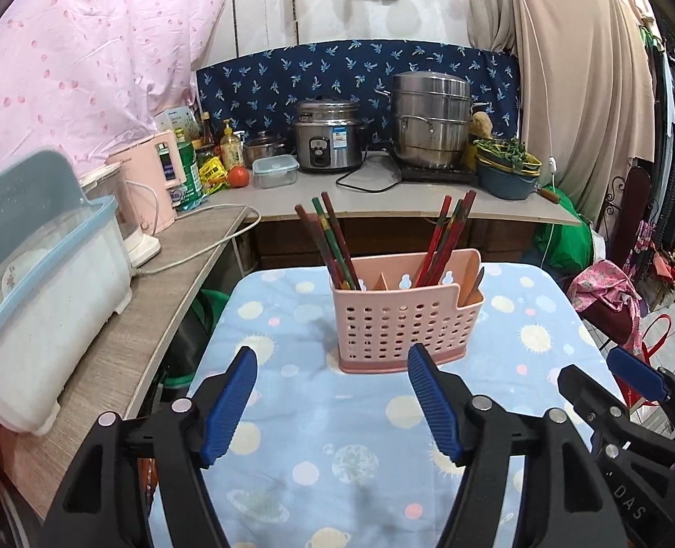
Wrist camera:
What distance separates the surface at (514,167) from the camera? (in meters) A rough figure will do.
about 0.66 meters

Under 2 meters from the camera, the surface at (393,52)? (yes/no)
yes

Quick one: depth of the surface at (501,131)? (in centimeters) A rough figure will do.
about 94 centimeters

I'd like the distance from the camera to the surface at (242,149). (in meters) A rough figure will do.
about 1.01 meters

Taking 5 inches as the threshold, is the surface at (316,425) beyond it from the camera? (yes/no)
yes

